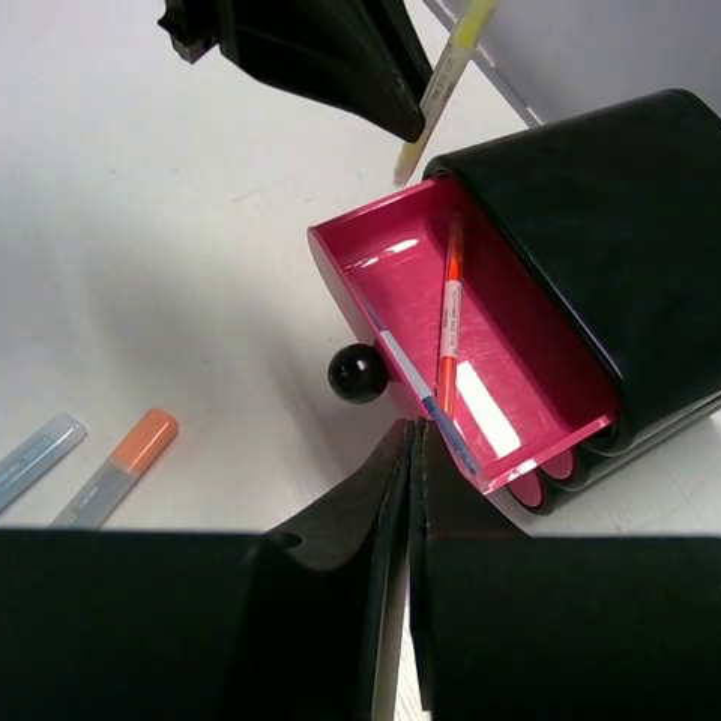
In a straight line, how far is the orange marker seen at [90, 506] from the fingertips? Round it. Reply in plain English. From the end effector fingertips to the orange marker seen at [90, 506] it is 12in.
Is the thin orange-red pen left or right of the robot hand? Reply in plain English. The side of the gripper that the thin orange-red pen is on is the right.
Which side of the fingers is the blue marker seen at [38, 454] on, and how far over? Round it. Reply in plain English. With respect to the gripper tips, the lateral displacement of the blue marker seen at [38, 454] is 10in to the left.
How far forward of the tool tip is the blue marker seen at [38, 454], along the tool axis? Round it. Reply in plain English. The gripper's remaining advance to be level with the blue marker seen at [38, 454] is 4in.
